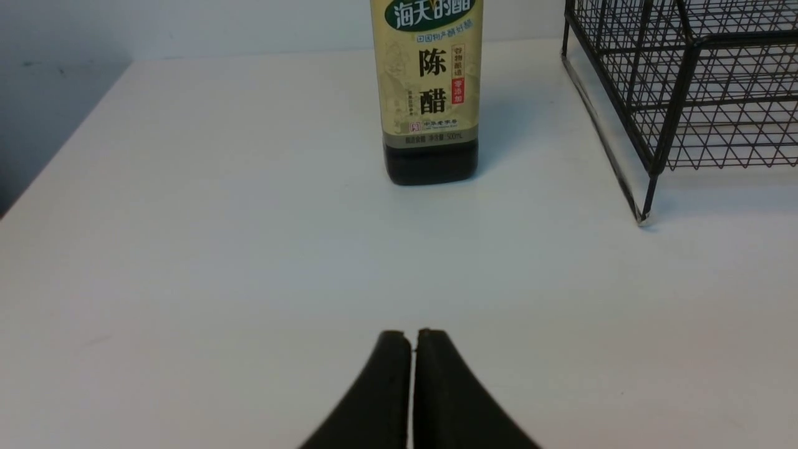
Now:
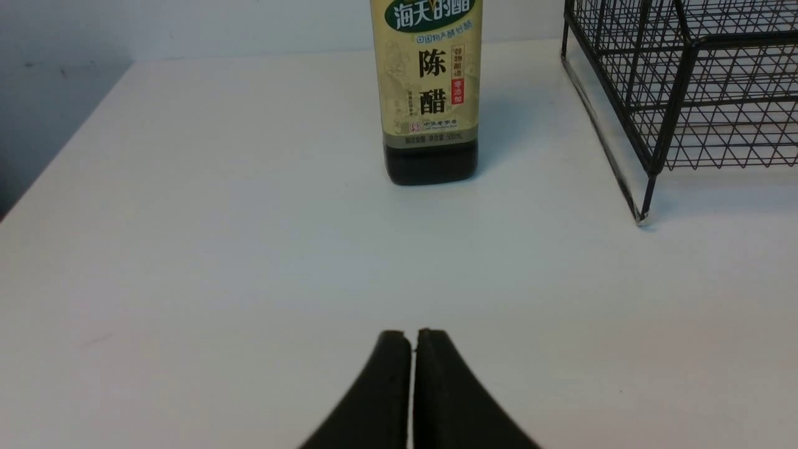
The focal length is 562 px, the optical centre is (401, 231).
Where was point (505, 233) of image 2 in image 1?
[506, 233]
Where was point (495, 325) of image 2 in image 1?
[495, 326]
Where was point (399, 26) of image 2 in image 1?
[399, 25]
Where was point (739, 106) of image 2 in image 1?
[741, 105]
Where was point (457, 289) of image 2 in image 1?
[457, 290]
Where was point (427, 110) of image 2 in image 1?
[428, 109]
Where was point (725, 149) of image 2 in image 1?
[727, 149]
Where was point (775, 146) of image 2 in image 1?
[777, 146]
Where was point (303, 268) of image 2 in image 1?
[303, 268]
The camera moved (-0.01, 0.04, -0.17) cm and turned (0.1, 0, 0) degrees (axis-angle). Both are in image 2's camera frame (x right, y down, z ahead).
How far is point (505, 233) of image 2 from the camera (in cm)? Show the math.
Same point in image 1: (506, 233)
Lens distortion: small
Without the rotation = (506, 233) rotated by (-0.1, 0, 0) degrees = (506, 234)
Disparity in x = 506 − 505 = 1 px, too small to triangulate
Depth by eye ≈ 35.4 cm
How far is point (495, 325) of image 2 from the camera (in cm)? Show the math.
Same point in image 1: (495, 326)
Lens distortion: small
Without the rotation = (495, 326) rotated by (-0.1, 0, 0) degrees = (495, 327)
Disparity in y = 327 − 325 = 2 px, too small to triangulate
Depth by eye ≈ 29.9 cm
